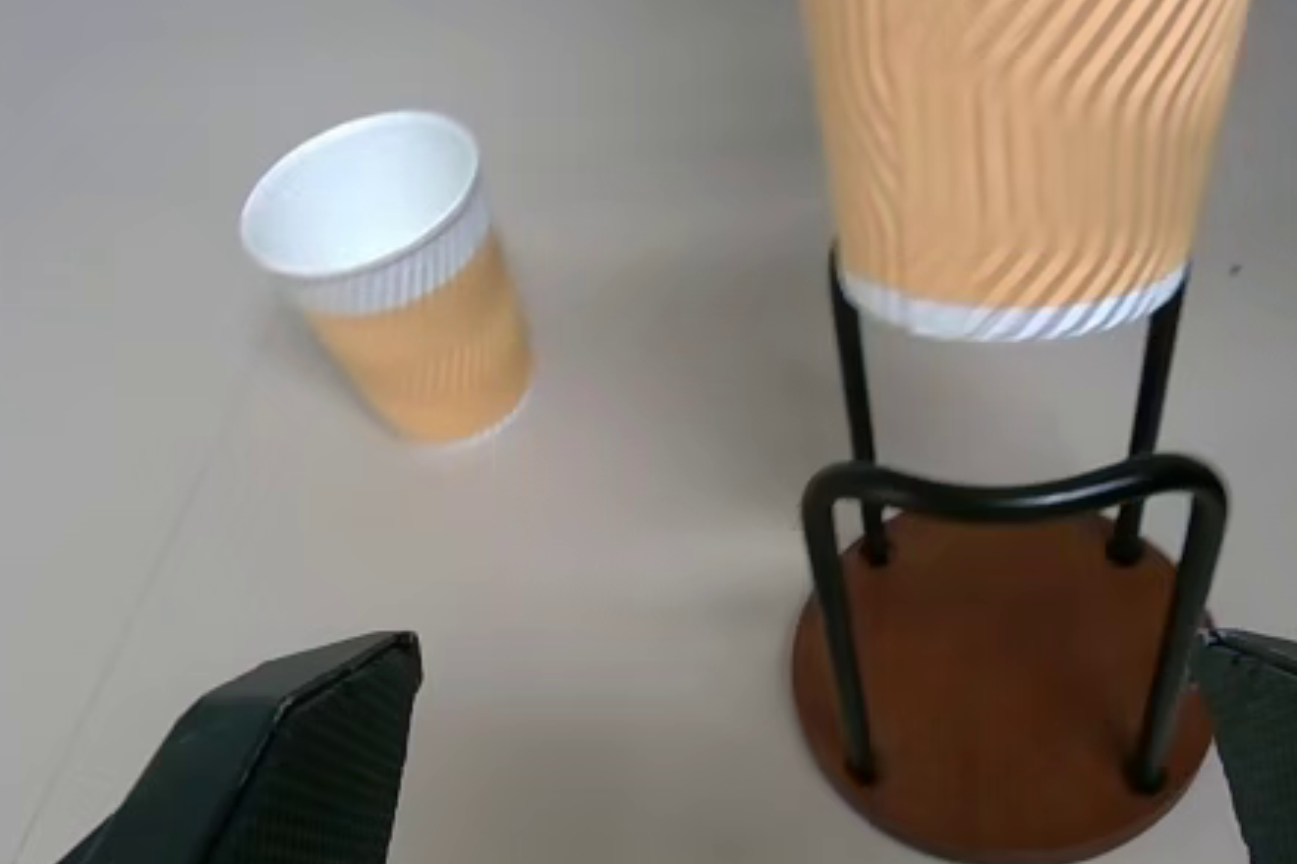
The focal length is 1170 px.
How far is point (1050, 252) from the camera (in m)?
0.177
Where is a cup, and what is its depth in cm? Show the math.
Location: (369, 222)
Endpoints: (342, 124), (425, 440)
Apparent size = sqrt((425 - 342)**2 + (440 - 124)**2) = 327 px
Physical size ~ 10.0 cm
Depth = focal length * physical size / apparent size = 1170 * 10.0 / 327 = 35.8 cm
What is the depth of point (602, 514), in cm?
35.4
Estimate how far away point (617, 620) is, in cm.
33.1
